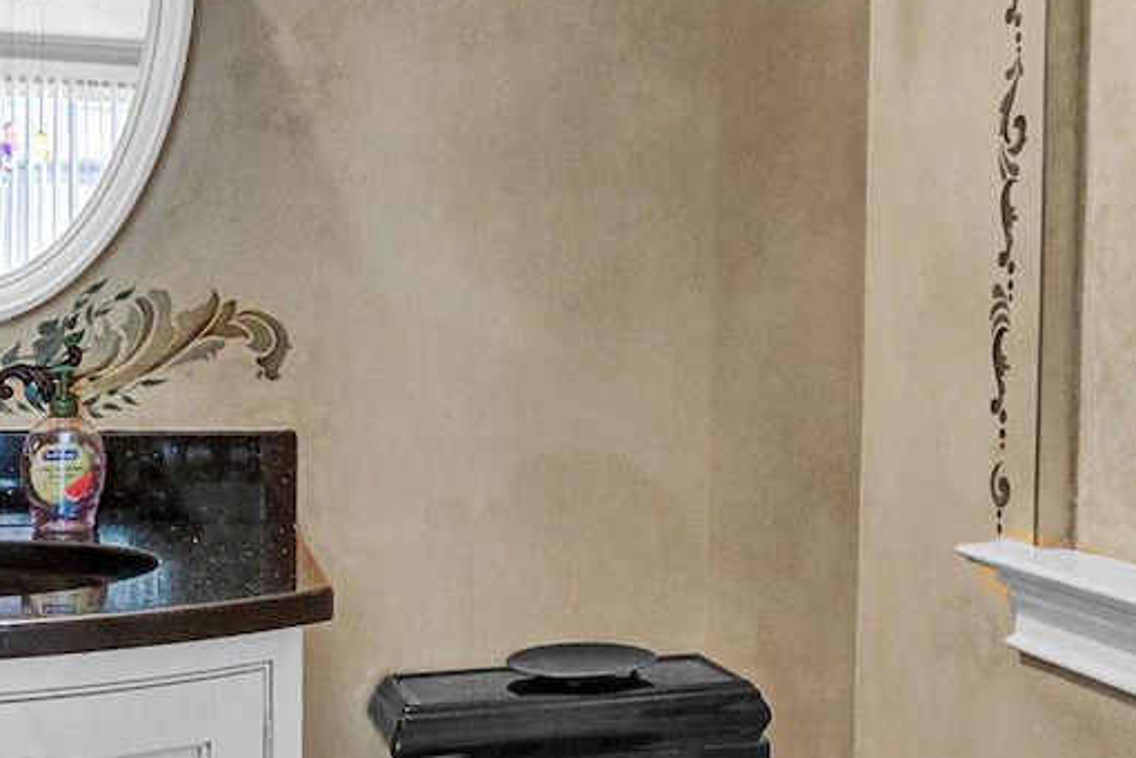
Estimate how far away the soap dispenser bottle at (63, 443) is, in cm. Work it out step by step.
Edge pixels: (70, 365), (58, 541)
Physical size ≈ 19.7 cm
Size in the image = √((70 − 58)² + (541 − 365)²) = 176 px
Focal length ≈ 1540 px
Depth = focal length × physical size / size in the image = 1540 × 19.7 / 176 = 172.4 cm
